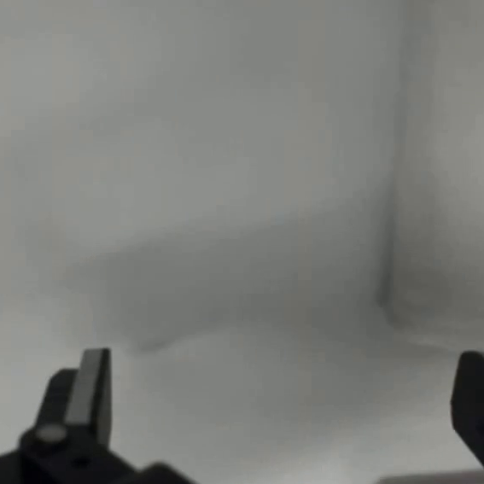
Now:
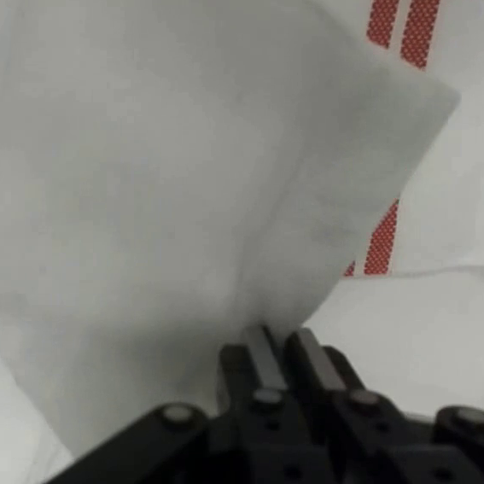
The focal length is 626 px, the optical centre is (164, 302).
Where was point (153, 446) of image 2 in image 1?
on the gripper
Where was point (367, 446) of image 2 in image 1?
on the gripper
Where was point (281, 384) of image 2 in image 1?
on the gripper
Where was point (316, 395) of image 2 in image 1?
on the gripper
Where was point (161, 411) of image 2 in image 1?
on the gripper
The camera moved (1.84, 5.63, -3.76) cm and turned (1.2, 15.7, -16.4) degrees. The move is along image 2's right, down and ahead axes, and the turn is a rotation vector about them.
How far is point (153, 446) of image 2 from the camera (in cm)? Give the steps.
Same point in image 1: it moves with the camera, so can't triangulate
Estimated depth ≈ 11.2 cm
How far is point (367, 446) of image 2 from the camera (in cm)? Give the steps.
Same point in image 1: it moves with the camera, so can't triangulate
Estimated depth ≈ 11.0 cm
